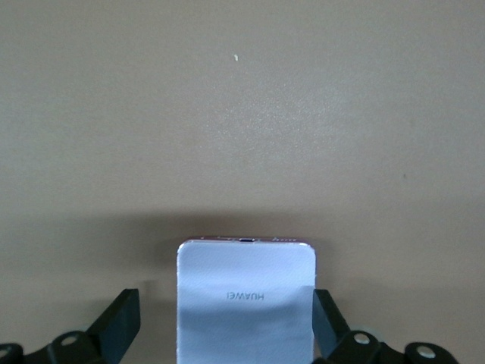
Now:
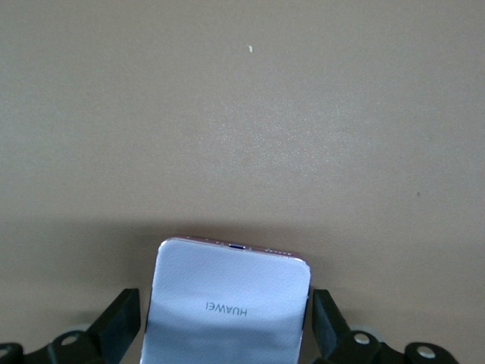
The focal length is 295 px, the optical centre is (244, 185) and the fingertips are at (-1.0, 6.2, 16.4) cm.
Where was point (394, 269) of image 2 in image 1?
[388, 246]
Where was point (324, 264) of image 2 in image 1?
[326, 245]
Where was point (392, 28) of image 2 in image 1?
[367, 22]
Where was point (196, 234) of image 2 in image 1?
[208, 232]
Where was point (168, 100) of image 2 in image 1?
[165, 115]
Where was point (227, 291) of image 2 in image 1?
[244, 280]
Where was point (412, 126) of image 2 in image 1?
[394, 113]
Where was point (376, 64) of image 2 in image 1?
[355, 59]
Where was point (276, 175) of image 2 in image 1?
[272, 173]
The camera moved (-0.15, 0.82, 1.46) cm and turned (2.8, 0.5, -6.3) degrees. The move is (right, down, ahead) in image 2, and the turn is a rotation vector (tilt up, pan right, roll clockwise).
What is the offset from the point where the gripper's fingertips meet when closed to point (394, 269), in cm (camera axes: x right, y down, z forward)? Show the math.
Match in image 1: (388, 246)
Lens distortion: small
With the camera's turn undone = (388, 246) rotated by (-2.8, -0.5, 6.3) degrees = (378, 276)
Parallax in x = 378 - 394 = -16 px
Pixels from centre = 378 - 244 = 134 px
Depth = (focal length * move right - pixels from centre * move ahead) / parallax = (295 * (-0.15) - 134 * 1.46) / (-16) = (-44.25 - 195.64) / (-16) = -239.89 / (-16) = 15.0 cm
Right of the camera = (x - centre x) * depth / focal length = (394 - 244) * 15.0 / 295 = 7.6 cm
Down from the camera = (y - centre y) * depth / focal length = (269 - 185) * 15.0 / 295 = 4.3 cm
From the fingertips = (right, down, depth) - fingertips = (7.6, 4.3, 15.0) - (-1.0, 6.2, 16.4) = (8.6, -1.9, -1.4) cm
Between the fingers? no
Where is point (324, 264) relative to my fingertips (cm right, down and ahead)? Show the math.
Match in image 1: (326, 245)
Lens distortion: small
With the camera's turn undone = (326, 245) rotated by (-2.8, -0.5, 6.3) degrees = (316, 269)
Parallax in x = 316 - 324 = -8 px, too small to triangulate
Depth by eye ~ 15.6 cm
Right of the camera = (x - centre x) * depth / focal length = (324 - 244) * 15.6 / 295 = 4.2 cm
Down from the camera = (y - centre y) * depth / focal length = (264 - 185) * 15.6 / 295 = 4.2 cm
From the fingertips = (right, down, depth) - fingertips = (4.2, 4.2, 15.6) - (-1.0, 6.2, 16.4) = (5.2, -2.0, -0.8) cm
Between the fingers? no
